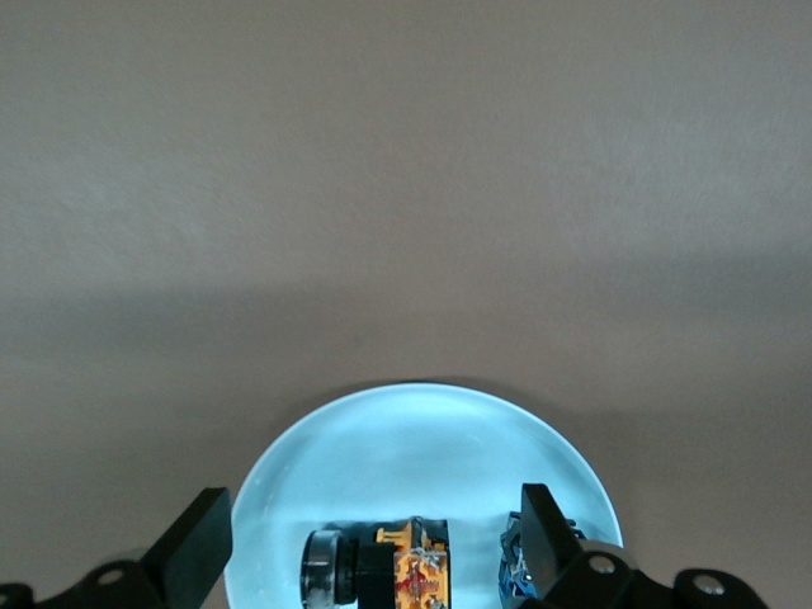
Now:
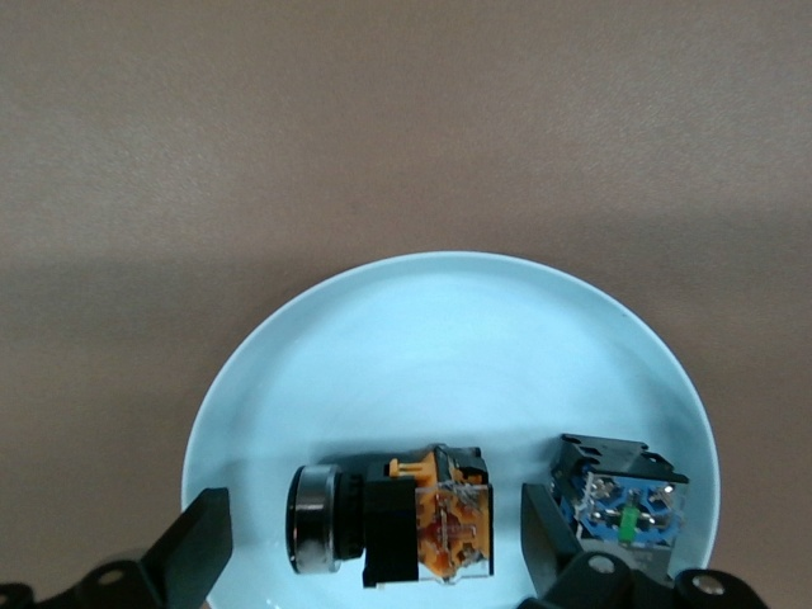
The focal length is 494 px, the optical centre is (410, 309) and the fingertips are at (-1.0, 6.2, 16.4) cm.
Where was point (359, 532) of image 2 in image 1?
[353, 584]
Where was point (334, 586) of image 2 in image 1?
out of view
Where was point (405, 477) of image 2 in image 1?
[388, 543]
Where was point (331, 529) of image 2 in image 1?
[333, 581]
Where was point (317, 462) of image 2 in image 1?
[325, 527]
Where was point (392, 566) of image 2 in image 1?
out of view
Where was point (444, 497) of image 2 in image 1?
[415, 560]
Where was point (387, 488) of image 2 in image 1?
[374, 551]
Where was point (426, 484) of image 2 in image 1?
[403, 549]
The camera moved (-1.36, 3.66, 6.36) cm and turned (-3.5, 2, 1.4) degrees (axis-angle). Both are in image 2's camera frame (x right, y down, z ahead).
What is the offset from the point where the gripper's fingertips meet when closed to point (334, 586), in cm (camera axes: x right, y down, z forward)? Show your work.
In image 1: out of view, so can't triangulate
Depth by eye ~ 19.1 cm
Right of the camera = (x - centre x) * depth / focal length = (334 - 410) * 19.1 / 494 = -2.9 cm
Down from the camera = (y - centre y) * depth / focal length = (586 - 309) * 19.1 / 494 = 10.7 cm
From the fingertips = (right, down, depth) - fingertips = (-2.9, 10.7, 19.1) - (-1.0, 6.2, 16.4) = (-1.9, 4.5, 2.7) cm
Would the fingertips close on that exact spot? no
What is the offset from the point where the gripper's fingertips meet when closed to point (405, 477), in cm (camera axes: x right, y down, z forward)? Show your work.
In image 1: (388, 543)
Lens distortion: small
Corrected for the turn = (388, 543) rotated by (3.5, -2, -1.4) degrees = (377, 508)
Parallax in y = 508 - 477 = 31 px
Pixels from centre = 508 - 309 = 199 px
Depth = (focal length * move down - pixels from centre * move ahead) / parallax = (494 * 3.66 - 199 * 6.36) / 31 = (1808.04 - 1265.64) / 31 = 542.4 / 31 = 17.5 cm
Right of the camera = (x - centre x) * depth / focal length = (405 - 410) * 17.5 / 494 = -0.2 cm
Down from the camera = (y - centre y) * depth / focal length = (477 - 309) * 17.5 / 494 = 6.0 cm
From the fingertips = (right, down, depth) - fingertips = (-0.2, 6.0, 17.5) - (-1.0, 6.2, 16.4) = (0.8, -0.2, 1.1) cm
Would the fingertips close on that exact spot? maybe
